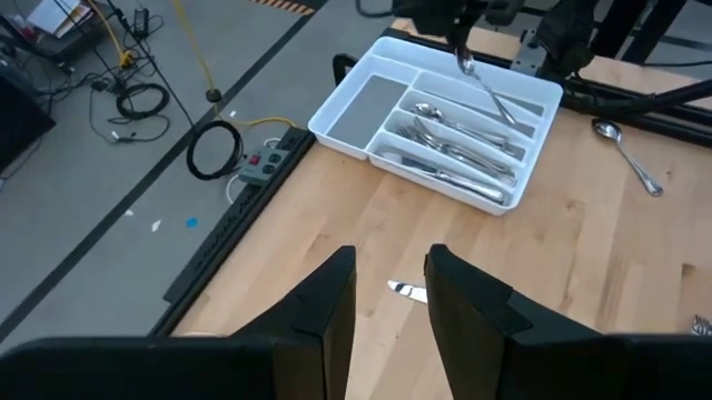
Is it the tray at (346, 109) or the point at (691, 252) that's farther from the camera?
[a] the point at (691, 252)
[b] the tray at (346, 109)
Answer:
b
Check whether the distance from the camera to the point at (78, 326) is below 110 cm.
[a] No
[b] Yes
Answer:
a
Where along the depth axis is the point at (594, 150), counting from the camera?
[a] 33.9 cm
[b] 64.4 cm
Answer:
b
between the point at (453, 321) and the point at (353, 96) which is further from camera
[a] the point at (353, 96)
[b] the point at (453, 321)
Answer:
a
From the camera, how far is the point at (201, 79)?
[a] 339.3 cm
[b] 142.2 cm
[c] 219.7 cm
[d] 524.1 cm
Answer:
c
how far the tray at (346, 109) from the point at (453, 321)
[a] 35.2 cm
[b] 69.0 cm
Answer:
b
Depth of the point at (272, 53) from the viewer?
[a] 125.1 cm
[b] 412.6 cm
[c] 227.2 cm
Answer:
c
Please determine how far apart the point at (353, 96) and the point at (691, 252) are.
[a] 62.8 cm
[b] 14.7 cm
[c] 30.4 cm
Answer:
a
